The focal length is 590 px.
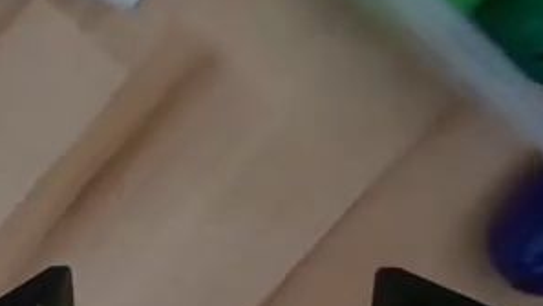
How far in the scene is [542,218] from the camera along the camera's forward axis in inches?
8.58

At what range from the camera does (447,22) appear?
158 millimetres

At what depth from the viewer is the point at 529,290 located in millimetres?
219

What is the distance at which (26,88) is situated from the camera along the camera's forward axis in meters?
0.197

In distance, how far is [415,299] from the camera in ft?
0.310

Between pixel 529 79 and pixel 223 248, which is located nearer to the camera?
pixel 529 79

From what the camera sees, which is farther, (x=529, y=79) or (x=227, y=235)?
(x=227, y=235)

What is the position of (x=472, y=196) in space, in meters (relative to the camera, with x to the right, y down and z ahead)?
(0.075, 0.017, 0.238)

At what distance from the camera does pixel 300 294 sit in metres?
0.226

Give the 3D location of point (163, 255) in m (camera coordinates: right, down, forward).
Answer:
(-0.040, 0.038, 0.213)

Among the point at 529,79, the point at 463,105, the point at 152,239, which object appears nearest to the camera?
the point at 529,79

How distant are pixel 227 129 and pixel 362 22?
6.1 cm

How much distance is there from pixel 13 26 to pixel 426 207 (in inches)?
6.46

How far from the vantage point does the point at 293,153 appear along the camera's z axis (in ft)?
0.725

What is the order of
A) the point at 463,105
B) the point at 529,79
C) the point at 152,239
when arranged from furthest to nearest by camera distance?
the point at 463,105 > the point at 152,239 > the point at 529,79

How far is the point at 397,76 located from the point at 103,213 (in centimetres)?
11.8

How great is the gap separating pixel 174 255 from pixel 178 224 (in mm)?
12

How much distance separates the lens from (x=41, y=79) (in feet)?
0.651

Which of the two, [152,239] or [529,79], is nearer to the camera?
[529,79]

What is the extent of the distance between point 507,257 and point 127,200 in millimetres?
135

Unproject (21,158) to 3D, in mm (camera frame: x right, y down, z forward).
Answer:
(-88, 2, 199)

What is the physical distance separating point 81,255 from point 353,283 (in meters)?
0.103

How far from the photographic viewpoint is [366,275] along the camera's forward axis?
0.231 meters
